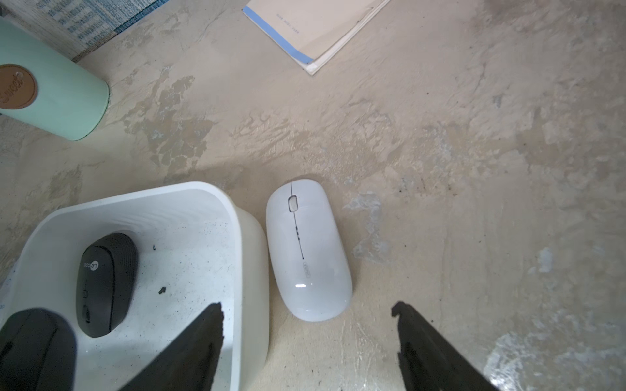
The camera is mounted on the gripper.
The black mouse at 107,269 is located 0.247 m from the end effector's fingertips.
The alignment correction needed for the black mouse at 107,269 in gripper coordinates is 0.209 m to the left and 0.079 m down.
